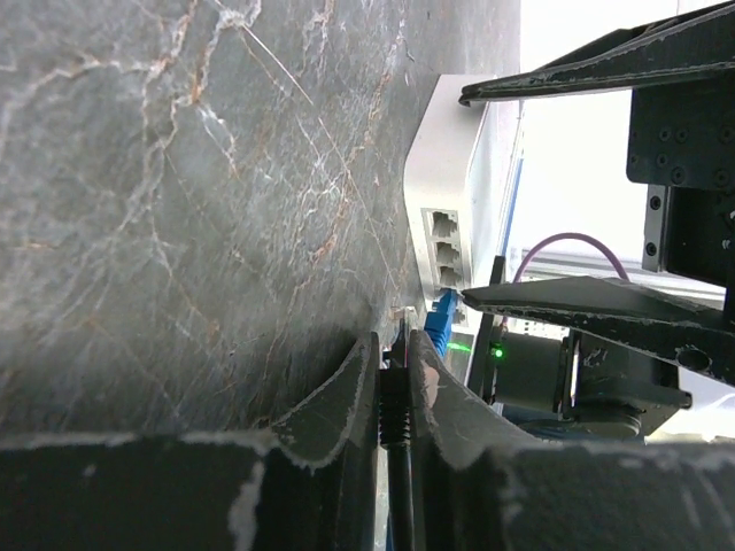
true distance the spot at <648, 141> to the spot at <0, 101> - 21 cm
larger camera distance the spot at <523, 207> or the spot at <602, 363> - The spot at <523, 207>
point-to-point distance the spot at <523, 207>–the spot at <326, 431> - 64 cm
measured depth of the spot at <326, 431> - 8 cm
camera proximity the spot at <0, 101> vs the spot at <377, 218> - The spot at <0, 101>
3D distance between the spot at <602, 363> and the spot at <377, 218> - 29 cm
